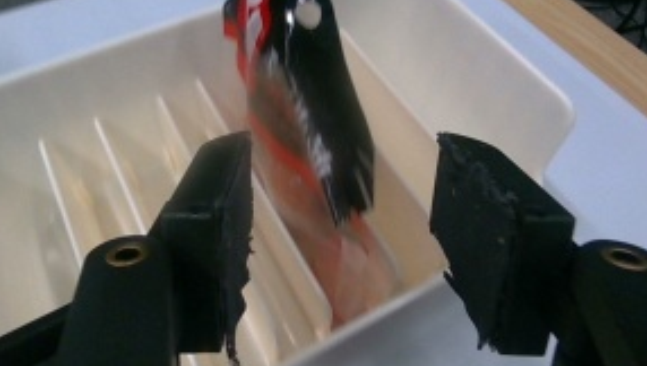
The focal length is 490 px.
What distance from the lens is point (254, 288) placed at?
241 millimetres

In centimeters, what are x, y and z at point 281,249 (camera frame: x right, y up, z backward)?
(-2.1, -3.3, -24.9)

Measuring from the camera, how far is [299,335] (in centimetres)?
23.1

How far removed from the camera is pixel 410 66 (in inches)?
10.63

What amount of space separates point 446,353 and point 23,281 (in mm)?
203

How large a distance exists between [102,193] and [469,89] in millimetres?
195

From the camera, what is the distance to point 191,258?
74mm

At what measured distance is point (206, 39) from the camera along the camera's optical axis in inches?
8.74

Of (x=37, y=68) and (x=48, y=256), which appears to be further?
(x=48, y=256)

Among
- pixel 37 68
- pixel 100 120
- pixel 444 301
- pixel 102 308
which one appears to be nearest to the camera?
pixel 102 308

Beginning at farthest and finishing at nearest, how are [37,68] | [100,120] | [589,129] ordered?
[589,129] > [100,120] > [37,68]

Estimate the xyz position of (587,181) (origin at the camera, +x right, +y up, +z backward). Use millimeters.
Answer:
(152, 1, -293)

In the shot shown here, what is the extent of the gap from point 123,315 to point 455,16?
213 mm

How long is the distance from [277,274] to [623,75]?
300 mm

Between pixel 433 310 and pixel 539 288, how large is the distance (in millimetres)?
175

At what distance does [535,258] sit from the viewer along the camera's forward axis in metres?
0.08

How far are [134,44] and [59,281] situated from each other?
0.398 feet

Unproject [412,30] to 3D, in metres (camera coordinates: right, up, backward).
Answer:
(0.047, 0.081, -0.257)

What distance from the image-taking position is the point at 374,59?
0.28 meters

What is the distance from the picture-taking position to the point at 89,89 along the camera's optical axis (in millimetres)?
208

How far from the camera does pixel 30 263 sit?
0.24 meters

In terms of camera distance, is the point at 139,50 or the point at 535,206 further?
the point at 139,50

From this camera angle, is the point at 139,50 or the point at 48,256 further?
the point at 48,256
